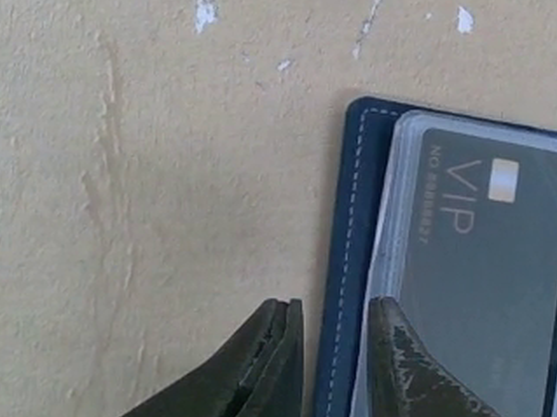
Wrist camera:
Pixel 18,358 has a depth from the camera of 17.6 cm.
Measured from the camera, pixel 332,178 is 19.3 cm away.
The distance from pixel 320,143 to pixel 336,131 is 0.5 cm.
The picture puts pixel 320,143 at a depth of 19.2 cm.
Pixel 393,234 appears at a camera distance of 18.7 cm.
